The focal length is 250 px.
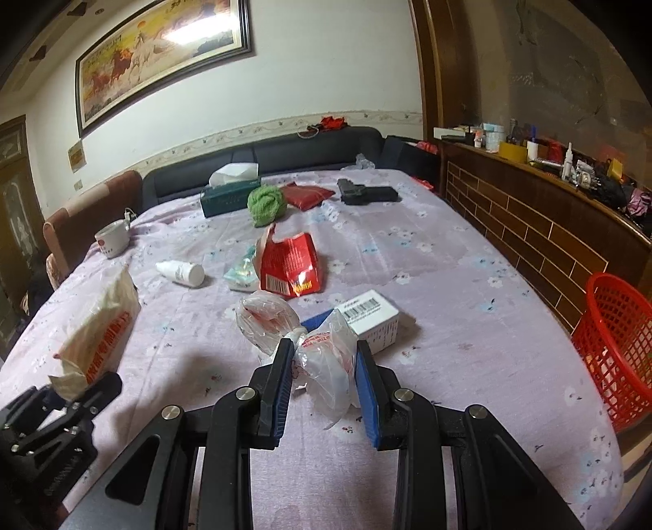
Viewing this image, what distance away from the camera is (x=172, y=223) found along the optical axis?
0.519 metres

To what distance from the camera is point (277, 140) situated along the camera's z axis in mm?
1411

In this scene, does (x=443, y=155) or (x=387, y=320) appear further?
(x=443, y=155)

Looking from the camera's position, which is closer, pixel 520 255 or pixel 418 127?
pixel 520 255

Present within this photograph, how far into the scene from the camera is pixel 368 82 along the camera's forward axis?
1306 mm

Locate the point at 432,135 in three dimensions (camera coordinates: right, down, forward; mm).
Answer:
(684, -899, 1236)

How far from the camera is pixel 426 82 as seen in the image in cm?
105.4

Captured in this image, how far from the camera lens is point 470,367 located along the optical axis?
0.541 feet

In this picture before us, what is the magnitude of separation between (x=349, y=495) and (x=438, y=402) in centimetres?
8.8

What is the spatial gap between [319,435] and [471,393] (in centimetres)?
11.4

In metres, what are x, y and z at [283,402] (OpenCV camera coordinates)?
(-0.014, 0.044, 0.083)

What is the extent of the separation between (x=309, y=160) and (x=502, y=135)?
109.1cm

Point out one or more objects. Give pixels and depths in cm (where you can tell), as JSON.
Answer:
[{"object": "red pouch", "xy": [306, 195], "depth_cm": 49.4}, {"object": "red mesh basket", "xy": [615, 347]}, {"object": "black case", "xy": [366, 191], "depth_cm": 47.6}, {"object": "small teal packet", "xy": [242, 273], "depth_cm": 27.2}, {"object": "table", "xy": [468, 294], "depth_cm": 23.1}, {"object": "red wrapper", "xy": [291, 265], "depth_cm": 27.7}]

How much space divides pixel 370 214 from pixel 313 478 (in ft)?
1.299

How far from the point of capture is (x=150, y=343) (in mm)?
217

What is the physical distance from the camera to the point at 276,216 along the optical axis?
0.436m

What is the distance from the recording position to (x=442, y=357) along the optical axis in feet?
0.587

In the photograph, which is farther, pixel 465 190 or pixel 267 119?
pixel 267 119
